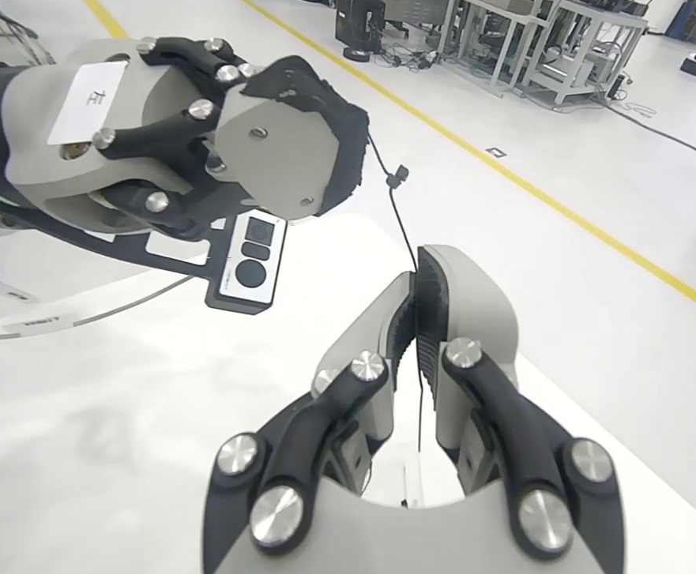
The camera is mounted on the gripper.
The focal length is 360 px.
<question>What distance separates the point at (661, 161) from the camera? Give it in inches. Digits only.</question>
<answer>99.5</answer>
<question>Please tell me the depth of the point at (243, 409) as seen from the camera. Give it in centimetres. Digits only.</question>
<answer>35.7</answer>
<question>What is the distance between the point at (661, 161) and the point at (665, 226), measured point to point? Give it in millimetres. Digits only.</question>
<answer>1157</answer>
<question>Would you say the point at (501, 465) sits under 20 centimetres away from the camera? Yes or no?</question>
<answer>yes</answer>
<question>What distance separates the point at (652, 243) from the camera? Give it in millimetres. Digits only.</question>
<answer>1758</answer>
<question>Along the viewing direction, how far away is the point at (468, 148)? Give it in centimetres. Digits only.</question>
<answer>228.1</answer>
